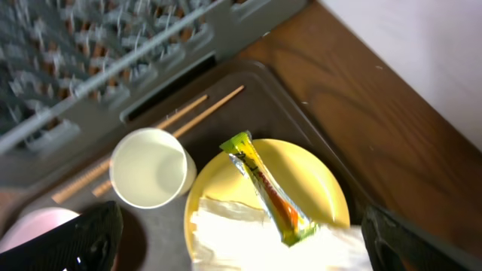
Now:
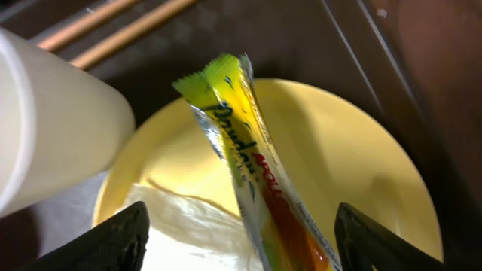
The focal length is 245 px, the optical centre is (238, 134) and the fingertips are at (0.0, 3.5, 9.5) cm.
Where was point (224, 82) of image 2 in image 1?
[240, 143]
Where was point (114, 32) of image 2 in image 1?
[181, 126]
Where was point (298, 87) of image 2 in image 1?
[273, 141]
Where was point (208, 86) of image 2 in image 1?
[233, 145]
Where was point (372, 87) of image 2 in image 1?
[307, 137]
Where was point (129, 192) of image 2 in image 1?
[199, 202]
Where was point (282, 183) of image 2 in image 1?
[271, 180]
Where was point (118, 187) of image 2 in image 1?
[193, 200]
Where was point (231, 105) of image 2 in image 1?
[244, 152]
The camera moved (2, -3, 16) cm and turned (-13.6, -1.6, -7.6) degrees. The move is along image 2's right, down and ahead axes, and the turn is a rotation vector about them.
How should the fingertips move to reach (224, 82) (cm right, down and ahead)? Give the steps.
Same point in image 1: (240, 143)
Lens distortion: small
Without the rotation = (240, 143) rotated by (13.6, 1.6, 7.6) degrees = (250, 85)
Disparity in x = 250 − 224 = 26 px
Pixels from centre = 250 − 238 = 12 px
Depth = (focal length × move right − pixels from centre × move ahead) / disparity = (245 × 2 − 12 × 16) / 26 = (490 − 192) / 26 = 298 / 26 = 11.5 cm
Right of the camera = (x − centre x) × depth / focal length = (224 − 238) × 11.5 / 245 = -0.7 cm
Down from the camera = (y − centre y) × depth / focal length = (82 − 134) × 11.5 / 245 = -2.4 cm
From the fingertips = (right, down, depth) − fingertips = (-0.7, -2.4, 11.5) − (0.0, 3.5, 9.5) = (-0.7, -5.9, 2.0) cm
Would closing now pinch that exact spot? no
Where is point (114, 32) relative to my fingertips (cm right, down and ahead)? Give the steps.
Same point in image 1: (181, 126)
Lens distortion: small
Without the rotation = (181, 126) rotated by (13.6, 1.6, 7.6) degrees = (192, 59)
Disparity in x = 192 − 114 = 78 px
Pixels from centre = 192 − 238 = -46 px
Depth = (focal length × move right − pixels from centre × move ahead) / disparity = (245 × 2 − (-46) × 16) / 78 = (490 − (-736)) / 78 = 1226 / 78 = 15.7 cm
Right of the camera = (x − centre x) × depth / focal length = (114 − 238) × 15.7 / 245 = -7.9 cm
Down from the camera = (y − centre y) × depth / focal length = (32 − 134) × 15.7 / 245 = -6.5 cm
From the fingertips = (right, down, depth) − fingertips = (-7.9, -6.5, 15.7) − (0.0, 3.5, 9.5) = (-7.9, -10.0, 6.2) cm
Would closing now pinch that exact spot? no
